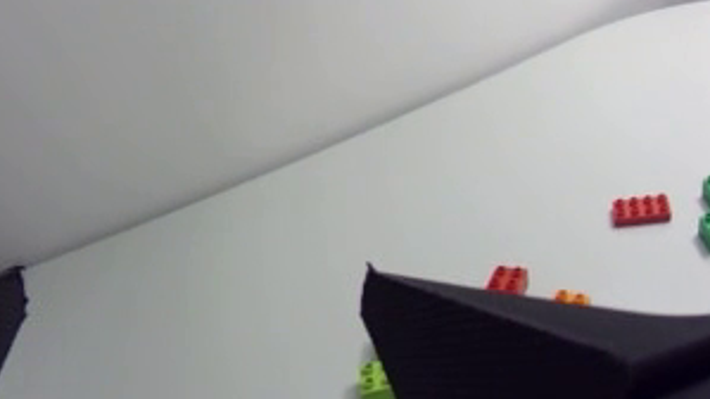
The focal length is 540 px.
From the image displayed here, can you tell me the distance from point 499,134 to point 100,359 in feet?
1.939

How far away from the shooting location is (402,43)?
878 millimetres

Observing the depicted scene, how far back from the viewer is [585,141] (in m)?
0.655

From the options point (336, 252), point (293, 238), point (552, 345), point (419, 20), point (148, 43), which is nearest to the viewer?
point (552, 345)

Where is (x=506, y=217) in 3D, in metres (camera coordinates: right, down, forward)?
(0.168, 0.022, 0.576)

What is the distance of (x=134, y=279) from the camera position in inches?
26.97

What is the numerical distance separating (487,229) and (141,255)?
484mm

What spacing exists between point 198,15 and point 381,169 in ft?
1.158

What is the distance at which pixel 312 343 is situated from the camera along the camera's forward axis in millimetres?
495

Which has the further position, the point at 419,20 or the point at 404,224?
the point at 419,20

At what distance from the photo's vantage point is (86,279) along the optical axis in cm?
71.3

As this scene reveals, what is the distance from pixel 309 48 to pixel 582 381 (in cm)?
81.2

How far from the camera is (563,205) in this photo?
56.1cm

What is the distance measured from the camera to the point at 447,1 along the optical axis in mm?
877

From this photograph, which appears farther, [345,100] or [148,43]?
[345,100]

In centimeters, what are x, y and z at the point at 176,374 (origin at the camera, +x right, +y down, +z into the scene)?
(-16.7, 17.7, 49.7)

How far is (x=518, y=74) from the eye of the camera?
0.900m

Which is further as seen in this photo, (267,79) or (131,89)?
(267,79)

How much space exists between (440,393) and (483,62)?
0.919 meters

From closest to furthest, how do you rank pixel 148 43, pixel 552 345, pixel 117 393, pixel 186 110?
pixel 552 345
pixel 117 393
pixel 148 43
pixel 186 110

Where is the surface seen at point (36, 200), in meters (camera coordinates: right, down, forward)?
(-0.513, 0.010, 0.769)

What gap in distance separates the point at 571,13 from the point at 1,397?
1137 millimetres

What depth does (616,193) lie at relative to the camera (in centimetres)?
54.3
